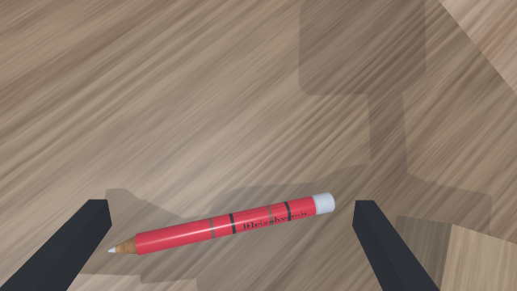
what in-plane offset gets the end effector aligned with the pen in the wrist cam view
Answer:
Move 0.3 cm left and 0.9 cm down.
What lateral and vertical jog brings the TCP onto the line toward the cube?
Answer:
9.4 cm right and 1.4 cm down in the gripper's own frame.
How far forward of the tool tip is the spot at column 198, row 130, along the tool axis?
Answer:
The spot at column 198, row 130: 3.1 cm.
Check the distance from my fingertips to the spot at column 424, row 124.
Answer:
Close to 11.9 cm.
Estimate the distance from the fingertips to the spot at column 21, row 56.
Answer:
I estimate 11.8 cm.
Check: the spot at column 198, row 130 lies to the left of the end effector?
Answer:
Yes
Where is the spot at column 198, row 130 vertically relative to where my hand is pointing, in the wrist camera image?
Answer:
Move 2.7 cm up.
